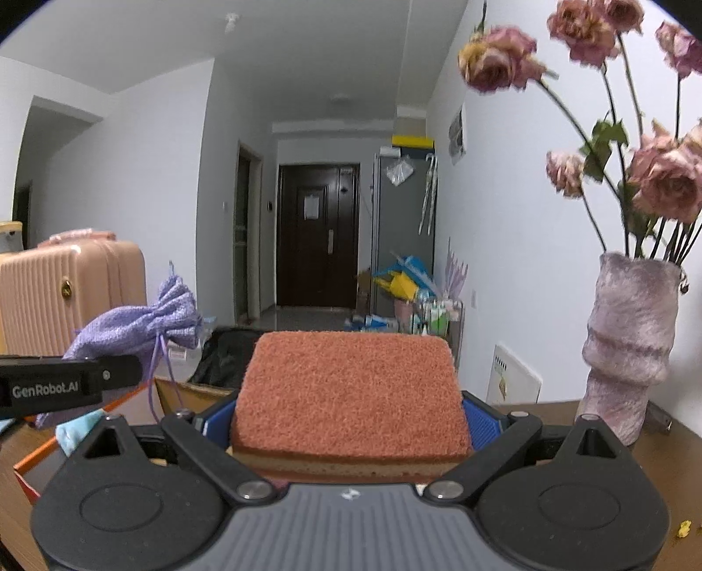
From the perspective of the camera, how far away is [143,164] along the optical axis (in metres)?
2.273

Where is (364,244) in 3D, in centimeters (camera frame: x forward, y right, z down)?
(461.1, 17.7, -104.4)

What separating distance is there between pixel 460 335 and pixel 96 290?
183.3 cm

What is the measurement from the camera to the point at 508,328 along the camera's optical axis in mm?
1218

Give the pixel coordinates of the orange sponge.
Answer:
(349, 391)

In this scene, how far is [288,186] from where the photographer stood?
444.7 centimetres

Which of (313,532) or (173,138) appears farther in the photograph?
(173,138)

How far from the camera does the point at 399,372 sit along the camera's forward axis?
0.440ft

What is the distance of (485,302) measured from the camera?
1.499 meters

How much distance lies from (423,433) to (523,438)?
0.143ft

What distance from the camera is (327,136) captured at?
4185mm

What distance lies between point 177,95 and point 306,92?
1483 millimetres

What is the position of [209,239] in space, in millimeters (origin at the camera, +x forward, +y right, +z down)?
(2678, -1280, -697)

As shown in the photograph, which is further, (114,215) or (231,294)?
(231,294)

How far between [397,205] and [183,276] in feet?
6.412

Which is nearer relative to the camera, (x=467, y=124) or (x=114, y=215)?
(x=467, y=124)

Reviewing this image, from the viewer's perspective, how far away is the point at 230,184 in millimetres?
2984

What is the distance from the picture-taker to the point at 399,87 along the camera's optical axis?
8.643ft
